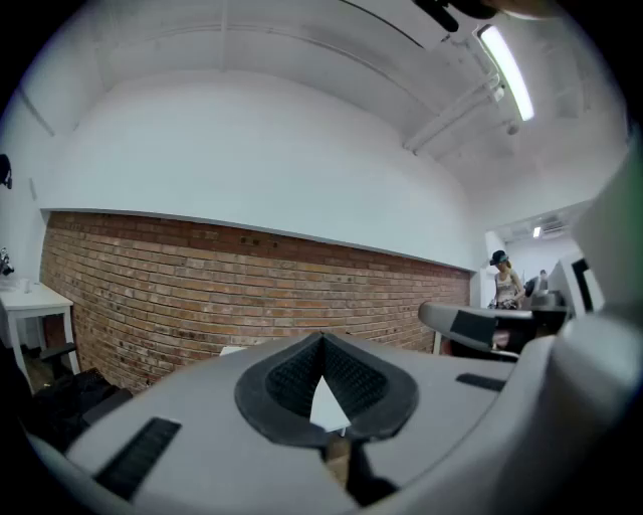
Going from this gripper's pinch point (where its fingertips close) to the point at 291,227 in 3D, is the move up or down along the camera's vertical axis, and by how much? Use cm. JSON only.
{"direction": "up", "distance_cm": 22.0}

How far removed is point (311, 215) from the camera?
34.80 inches

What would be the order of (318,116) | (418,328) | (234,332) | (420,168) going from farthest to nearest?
(420,168), (418,328), (318,116), (234,332)

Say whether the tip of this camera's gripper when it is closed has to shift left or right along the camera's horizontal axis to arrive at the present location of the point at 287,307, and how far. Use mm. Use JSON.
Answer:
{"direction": "left", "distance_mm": 213}

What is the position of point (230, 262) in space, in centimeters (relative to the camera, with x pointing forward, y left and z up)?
(80.5, 52.8, -2.6)

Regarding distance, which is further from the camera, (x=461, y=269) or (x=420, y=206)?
(x=461, y=269)

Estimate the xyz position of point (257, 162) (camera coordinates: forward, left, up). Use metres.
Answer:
(0.802, 0.391, 0.585)

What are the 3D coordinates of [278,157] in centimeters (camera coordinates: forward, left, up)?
(85.9, 27.6, 64.9)

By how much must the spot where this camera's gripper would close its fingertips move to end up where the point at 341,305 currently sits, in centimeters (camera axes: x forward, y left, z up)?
(91.4, -12.9, -27.9)

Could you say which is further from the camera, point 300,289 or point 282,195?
point 300,289

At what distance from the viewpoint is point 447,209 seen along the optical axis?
165.6cm

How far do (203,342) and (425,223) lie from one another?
6.682 ft

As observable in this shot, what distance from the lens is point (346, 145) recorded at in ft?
3.614

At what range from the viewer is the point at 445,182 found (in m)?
1.825

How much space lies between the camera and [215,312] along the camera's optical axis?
2.400 feet

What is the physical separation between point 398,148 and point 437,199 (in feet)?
2.610

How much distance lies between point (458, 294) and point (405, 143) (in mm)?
2213

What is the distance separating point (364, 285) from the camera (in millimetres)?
1120

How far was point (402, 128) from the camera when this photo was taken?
1.527 metres

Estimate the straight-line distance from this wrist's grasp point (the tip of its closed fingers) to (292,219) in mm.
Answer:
793

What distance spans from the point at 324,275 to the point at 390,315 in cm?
70.1

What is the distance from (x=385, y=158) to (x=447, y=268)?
5.216 feet

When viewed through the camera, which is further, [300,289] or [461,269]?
[461,269]

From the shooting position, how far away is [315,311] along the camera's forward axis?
37.47 inches

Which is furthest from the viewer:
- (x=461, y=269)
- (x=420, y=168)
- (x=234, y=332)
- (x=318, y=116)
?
(x=461, y=269)

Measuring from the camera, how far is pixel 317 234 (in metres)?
0.881

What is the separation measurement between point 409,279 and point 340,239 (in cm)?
89.0
